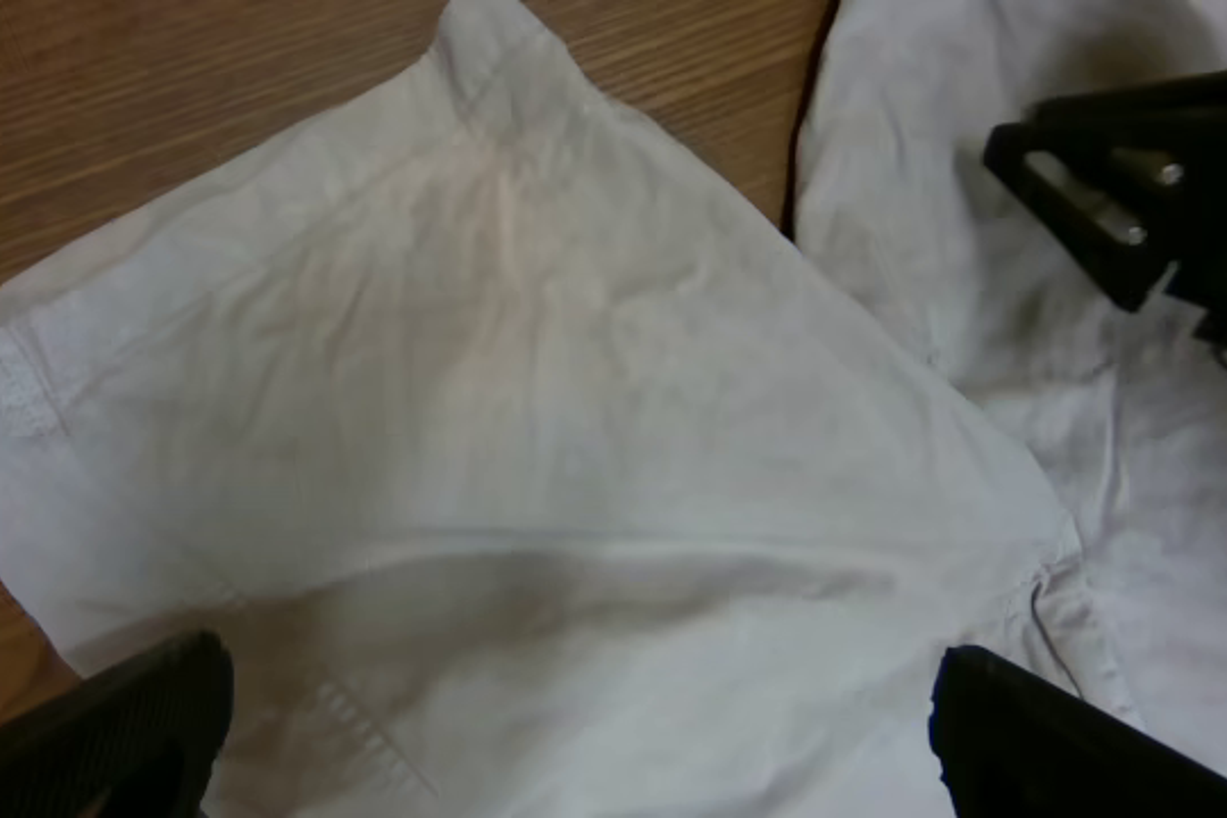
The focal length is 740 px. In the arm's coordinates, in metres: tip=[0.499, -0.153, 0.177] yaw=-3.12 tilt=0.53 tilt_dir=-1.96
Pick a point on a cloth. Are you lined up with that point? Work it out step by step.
Cloth: pixel (1166, 446)
Going straight down, the gripper lands at: (472, 513)
Gap right in the image: about 0.325 m
Gap up in the image: about 0.025 m
Image right, in the arm's axes = (cos(yaw), sin(yaw)) = (cos(-3.12), sin(-3.12)) = (-1.000, -0.022)
Image up, in the arm's axes = (-sin(yaw), cos(yaw)) = (0.022, -1.000)
Move = gap right * image right + gap up * image up = 0.325 * (-1.000, -0.022) + 0.025 * (0.022, -1.000) = (-0.324, -0.032) m
Target = tip + move = (0.499, -0.153) + (-0.324, -0.032) = (0.175, -0.185) m
Distance to move = sqrt((-0.324)^2 + (-0.032)^2) = 0.326 m
Lined up (within 0.02 m)? 0.326 >= 0.02, so no
